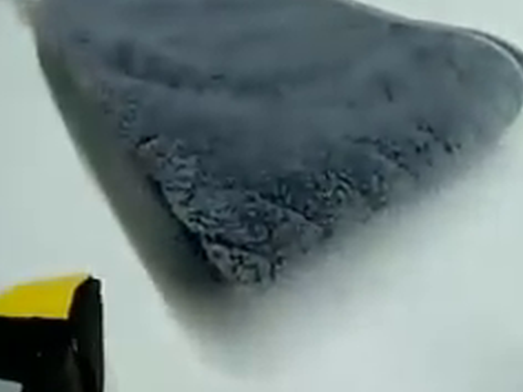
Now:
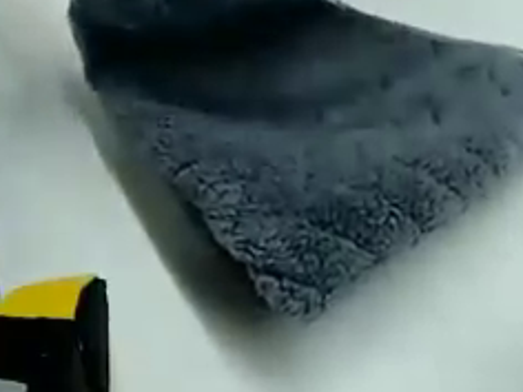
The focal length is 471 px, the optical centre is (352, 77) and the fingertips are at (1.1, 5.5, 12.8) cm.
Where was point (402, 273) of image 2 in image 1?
[352, 247]
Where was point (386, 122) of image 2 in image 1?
[340, 100]
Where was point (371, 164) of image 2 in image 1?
[322, 140]
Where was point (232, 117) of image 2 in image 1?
[192, 92]
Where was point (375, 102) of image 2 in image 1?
[331, 80]
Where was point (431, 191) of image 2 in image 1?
[380, 167]
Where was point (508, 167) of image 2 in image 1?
[462, 147]
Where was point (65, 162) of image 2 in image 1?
[37, 140]
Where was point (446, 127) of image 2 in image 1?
[399, 105]
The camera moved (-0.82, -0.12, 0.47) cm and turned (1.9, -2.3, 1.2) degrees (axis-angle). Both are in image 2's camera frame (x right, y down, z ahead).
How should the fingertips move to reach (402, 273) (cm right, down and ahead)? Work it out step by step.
In image 1: (352, 247)
Lens distortion: too large to triangulate
Depth ~ 15.3 cm
Right of the camera ~ 1.7 cm
Down from the camera ~ 6.8 cm
From the fingertips = (right, down, depth) - fingertips = (1.7, 6.8, 15.3) - (1.1, 5.5, 12.8) = (0.6, 1.3, 2.5) cm
Between the fingers? no
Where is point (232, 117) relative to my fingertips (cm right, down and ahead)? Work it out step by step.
In image 1: (192, 92)
Lens distortion: too large to triangulate
Depth ~ 17.3 cm
Right of the camera = (x - centre x) * depth / focal length = (232 - 352) * 17.3 / 471 = -4.4 cm
Down from the camera = (y - centre y) * depth / focal length = (117 - 77) * 17.3 / 471 = 1.5 cm
From the fingertips = (right, down, depth) - fingertips = (-4.4, 1.5, 17.3) - (1.1, 5.5, 12.8) = (-5.5, -4.0, 4.5) cm
Between the fingers? no
